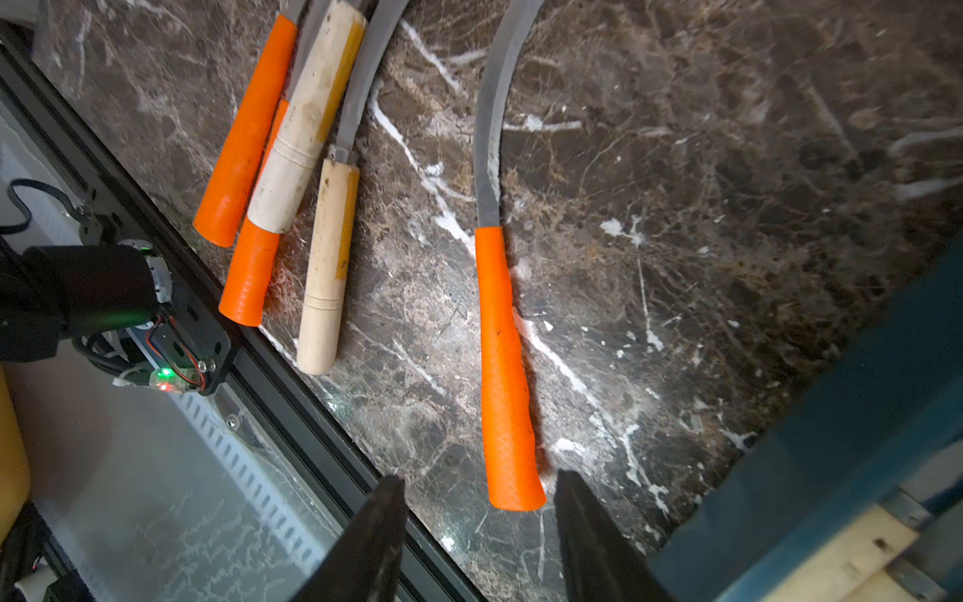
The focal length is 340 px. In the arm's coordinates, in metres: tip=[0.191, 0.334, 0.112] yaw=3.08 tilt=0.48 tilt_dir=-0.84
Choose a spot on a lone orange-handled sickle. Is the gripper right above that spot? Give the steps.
Lone orange-handled sickle: pixel (502, 365)
Going straight down, the gripper lands at: (545, 370)
Gap right in the image ≈ -0.020 m
Gap up in the image ≈ 0.006 m
Image right, in the arm's axes = (cos(yaw), sin(yaw)) = (cos(3.08), sin(3.08)) = (-0.998, 0.062)
Image up, in the arm's axes = (-sin(yaw), cos(yaw)) = (-0.062, -0.998)
Move = gap right × image right + gap up × image up = -0.020 × (-0.998, 0.062) + 0.006 × (-0.062, -0.998) = (0.020, -0.007) m
Goal = tip + move = (0.191, 0.334) + (0.020, -0.007) = (0.211, 0.327) m
Distance to move = √(0.020² + (-0.007)²) = 0.021 m
Lined up (within 0.02 m)? 0.021 ≥ 0.02, so no
